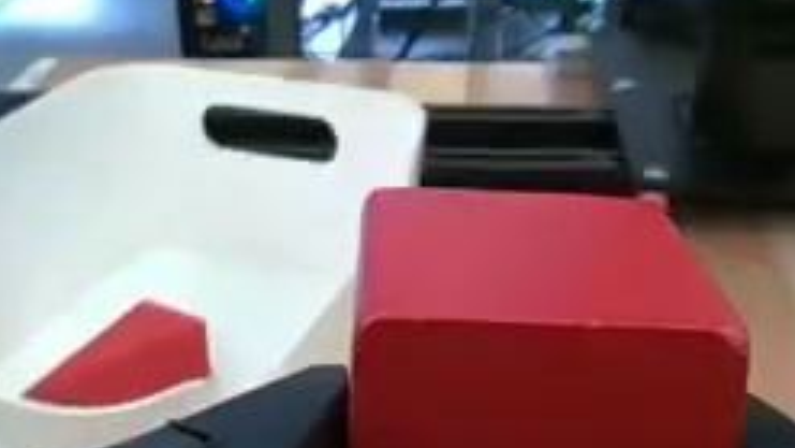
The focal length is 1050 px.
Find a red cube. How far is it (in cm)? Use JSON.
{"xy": [542, 414], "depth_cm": 8.0}
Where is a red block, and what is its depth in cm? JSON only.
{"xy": [123, 352], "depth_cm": 31.0}
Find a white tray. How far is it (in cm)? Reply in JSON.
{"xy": [1, 307], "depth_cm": 34.7}
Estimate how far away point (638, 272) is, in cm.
8.8
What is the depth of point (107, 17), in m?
3.249
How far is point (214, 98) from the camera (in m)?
0.403
